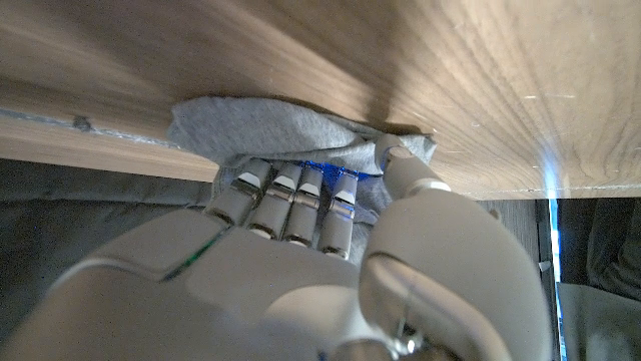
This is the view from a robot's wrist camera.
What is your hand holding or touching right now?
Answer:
My hand is gripping a piece of grey fabric.
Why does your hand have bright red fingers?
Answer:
The fingers aren't red; they are silver and grey.
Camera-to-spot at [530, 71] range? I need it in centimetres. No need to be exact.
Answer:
8
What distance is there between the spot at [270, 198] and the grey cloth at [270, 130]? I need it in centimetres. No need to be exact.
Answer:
3
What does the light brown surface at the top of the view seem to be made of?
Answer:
Wood or wood-look board
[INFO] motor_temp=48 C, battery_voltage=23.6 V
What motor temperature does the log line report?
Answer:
48 C
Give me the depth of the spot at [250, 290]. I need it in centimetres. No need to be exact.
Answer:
6
